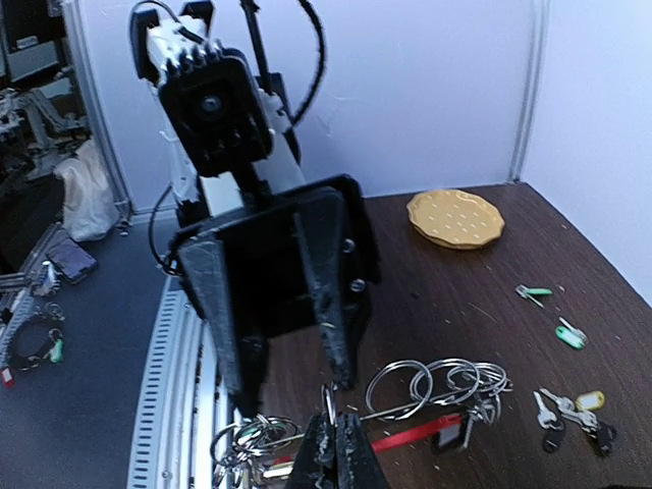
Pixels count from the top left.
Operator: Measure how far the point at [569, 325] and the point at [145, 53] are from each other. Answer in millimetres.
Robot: As the crow flies, the point at [569, 325] to the point at [145, 53] is 697 mm.
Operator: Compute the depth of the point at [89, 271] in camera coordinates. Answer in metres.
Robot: The point at [89, 271] appears at a camera distance of 0.59 m.
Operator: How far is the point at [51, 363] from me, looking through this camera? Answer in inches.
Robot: From the viewpoint of this photo, the point at [51, 363] is 16 in away.
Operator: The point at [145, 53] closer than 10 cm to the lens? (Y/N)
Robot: N
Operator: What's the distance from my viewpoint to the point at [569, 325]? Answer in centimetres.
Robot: The distance from the camera to the point at [569, 325] is 44 cm.
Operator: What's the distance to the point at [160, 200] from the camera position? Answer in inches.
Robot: The point at [160, 200] sits 29 in from the camera.
